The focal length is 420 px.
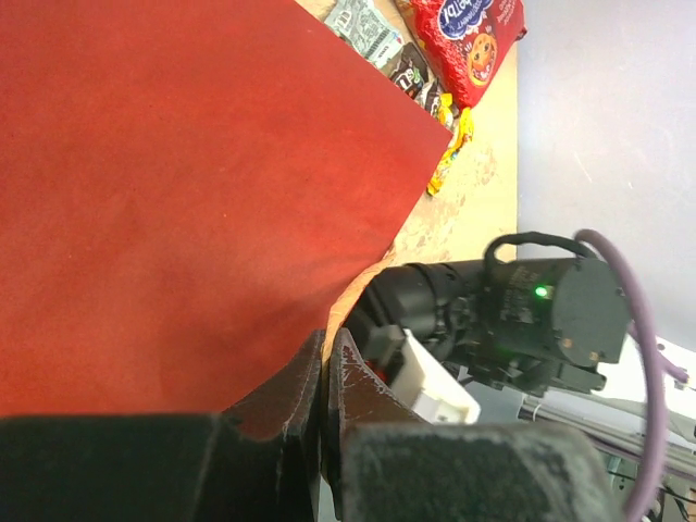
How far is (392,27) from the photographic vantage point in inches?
20.26

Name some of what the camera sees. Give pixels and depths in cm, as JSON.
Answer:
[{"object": "red wall", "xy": [185, 185], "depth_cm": 17.5}]

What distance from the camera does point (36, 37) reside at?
6.80 inches

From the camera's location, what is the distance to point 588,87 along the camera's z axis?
696 millimetres

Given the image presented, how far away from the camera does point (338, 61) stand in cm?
22.6

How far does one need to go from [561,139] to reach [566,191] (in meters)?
0.093

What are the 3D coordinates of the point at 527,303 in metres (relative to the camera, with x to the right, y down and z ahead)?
(0.090, 0.020, 0.218)

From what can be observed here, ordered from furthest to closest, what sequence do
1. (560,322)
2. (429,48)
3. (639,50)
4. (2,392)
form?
1. (639,50)
2. (429,48)
3. (560,322)
4. (2,392)

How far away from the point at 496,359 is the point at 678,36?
61.5 centimetres

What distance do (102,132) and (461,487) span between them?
19.4 centimetres

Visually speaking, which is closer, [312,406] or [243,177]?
[312,406]

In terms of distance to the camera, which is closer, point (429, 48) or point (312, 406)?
point (312, 406)

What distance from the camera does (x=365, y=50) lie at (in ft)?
1.615

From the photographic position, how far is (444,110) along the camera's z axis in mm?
552

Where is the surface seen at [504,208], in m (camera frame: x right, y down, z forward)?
(0.271, -0.102, 0.761)

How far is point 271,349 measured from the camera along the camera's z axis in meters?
0.163

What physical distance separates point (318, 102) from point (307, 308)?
0.108 m

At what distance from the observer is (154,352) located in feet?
0.511
